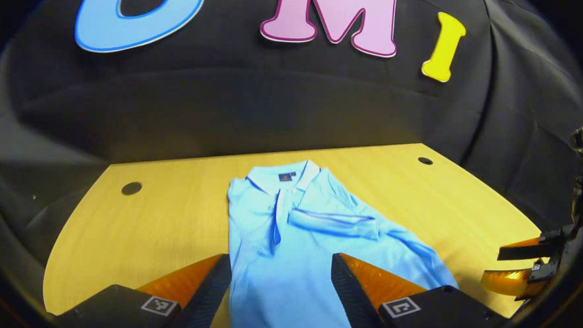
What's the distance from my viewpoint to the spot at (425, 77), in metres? 0.488 m
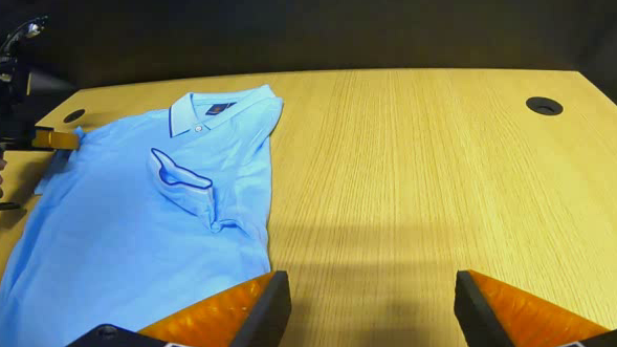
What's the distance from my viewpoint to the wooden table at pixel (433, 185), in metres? 0.287 m
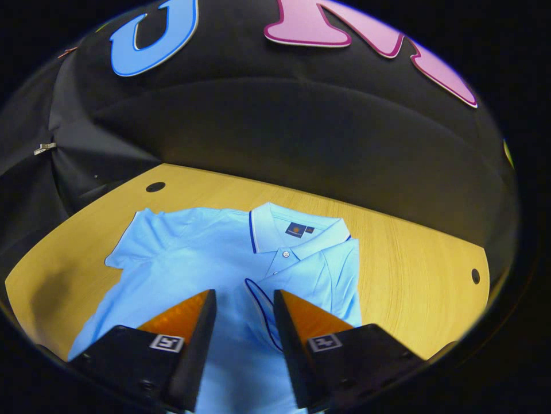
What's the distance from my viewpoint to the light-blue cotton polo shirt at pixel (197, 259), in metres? 0.229 m
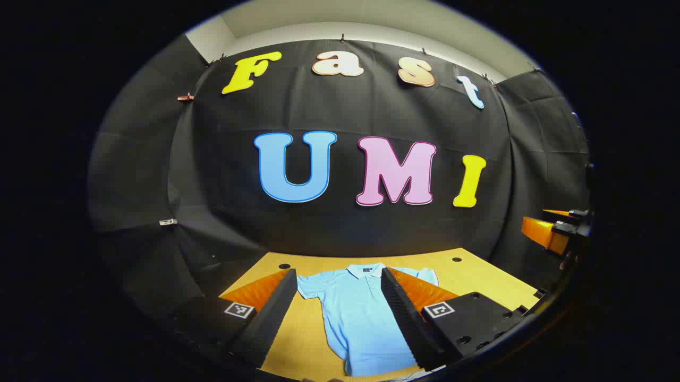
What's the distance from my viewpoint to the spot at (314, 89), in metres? 0.586 m
